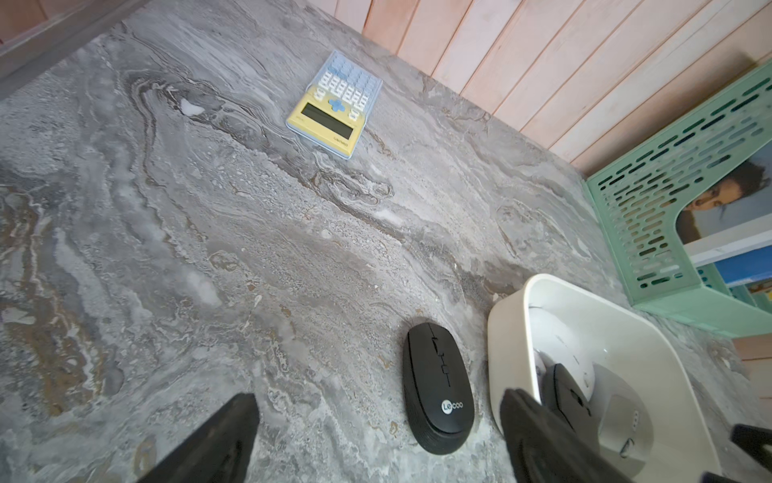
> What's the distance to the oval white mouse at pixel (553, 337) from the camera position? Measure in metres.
The distance between the lens and the oval white mouse at pixel (553, 337) is 0.310 metres.
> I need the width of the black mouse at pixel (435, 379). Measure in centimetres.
The real-world width of the black mouse at pixel (435, 379) is close to 5.7 centimetres.
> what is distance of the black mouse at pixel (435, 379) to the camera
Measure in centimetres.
The camera is separated from the black mouse at pixel (435, 379) by 22.3 centimetres.
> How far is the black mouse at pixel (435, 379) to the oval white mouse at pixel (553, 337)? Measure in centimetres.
The 3D distance between the black mouse at pixel (435, 379) and the oval white mouse at pixel (553, 337) comes to 17.6 centimetres.
